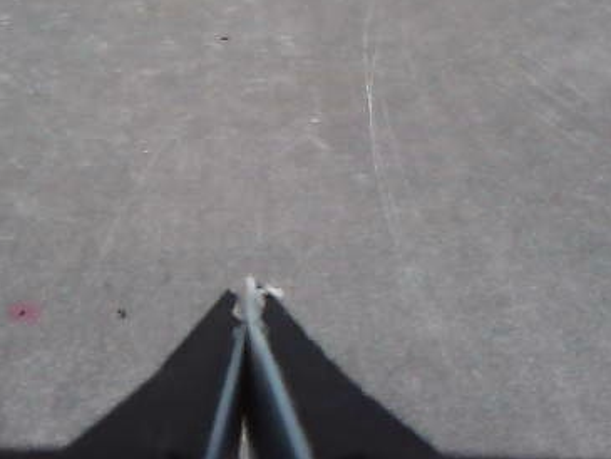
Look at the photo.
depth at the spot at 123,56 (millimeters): 458
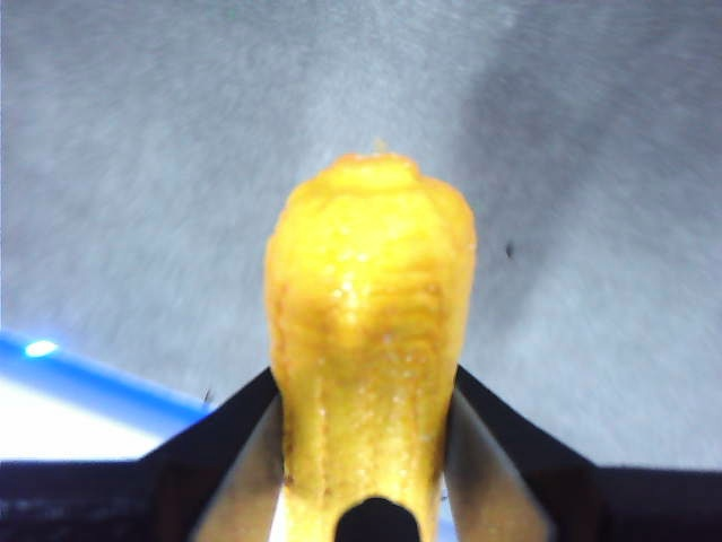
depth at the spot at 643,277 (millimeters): 228
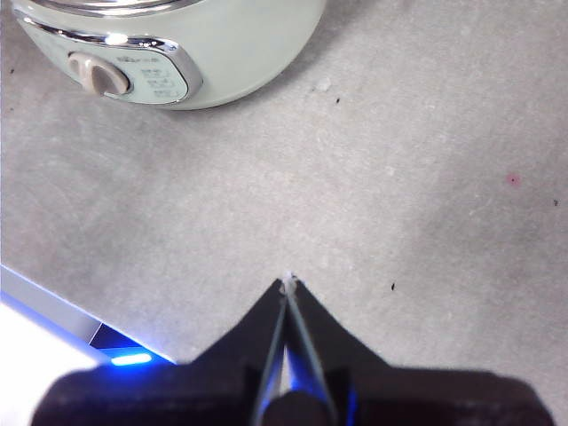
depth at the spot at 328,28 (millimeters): 368
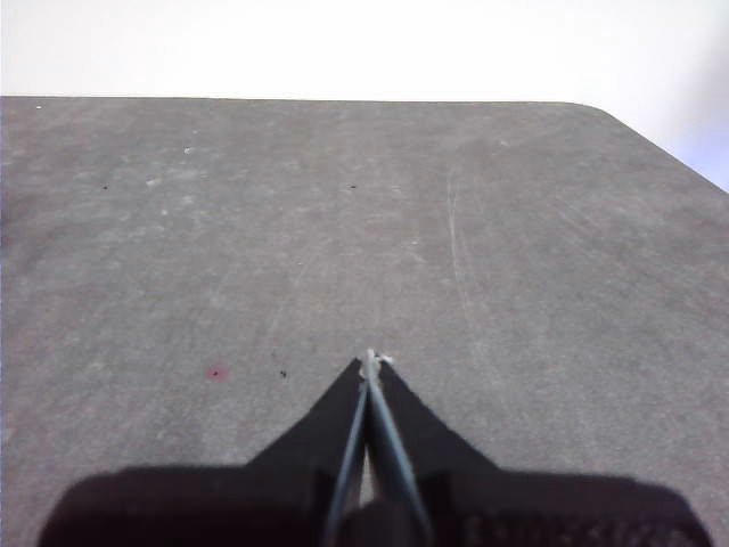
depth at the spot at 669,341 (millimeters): 333
